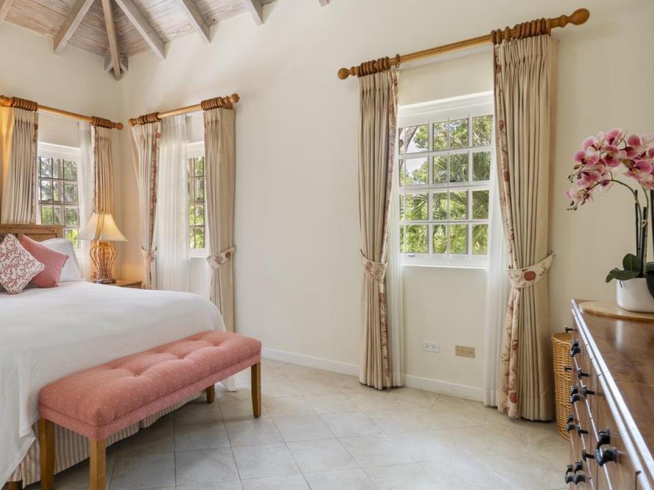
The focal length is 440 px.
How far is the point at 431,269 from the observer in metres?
3.44

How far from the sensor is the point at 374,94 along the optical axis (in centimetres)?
340

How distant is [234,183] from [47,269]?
1.79m

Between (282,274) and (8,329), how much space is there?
236 centimetres

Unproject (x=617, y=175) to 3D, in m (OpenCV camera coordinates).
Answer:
(1.57, -0.39, 2.85)

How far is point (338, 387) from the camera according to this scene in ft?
11.1

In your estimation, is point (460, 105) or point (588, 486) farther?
point (460, 105)

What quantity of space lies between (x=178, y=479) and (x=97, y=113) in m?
4.04

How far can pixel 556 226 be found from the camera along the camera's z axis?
3083 millimetres

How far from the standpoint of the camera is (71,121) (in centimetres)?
421

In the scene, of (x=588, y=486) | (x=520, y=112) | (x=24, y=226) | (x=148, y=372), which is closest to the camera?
(x=588, y=486)

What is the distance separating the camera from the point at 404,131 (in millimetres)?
3531

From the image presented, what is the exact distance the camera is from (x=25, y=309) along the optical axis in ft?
7.23

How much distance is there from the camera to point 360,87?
3.47m

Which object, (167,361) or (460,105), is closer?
(167,361)

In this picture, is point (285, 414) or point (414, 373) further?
point (414, 373)

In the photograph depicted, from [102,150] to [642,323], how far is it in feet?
15.0

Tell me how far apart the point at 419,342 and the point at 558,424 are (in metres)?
0.94

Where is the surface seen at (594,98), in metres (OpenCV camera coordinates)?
(1.53, -0.87, 2.99)

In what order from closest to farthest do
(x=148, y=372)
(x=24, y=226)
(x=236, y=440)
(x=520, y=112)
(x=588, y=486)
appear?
(x=588, y=486) < (x=148, y=372) < (x=236, y=440) < (x=520, y=112) < (x=24, y=226)

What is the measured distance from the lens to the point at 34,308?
7.40 feet

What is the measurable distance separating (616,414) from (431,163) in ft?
9.03

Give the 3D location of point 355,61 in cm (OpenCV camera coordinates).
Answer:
(19, -144, 359)
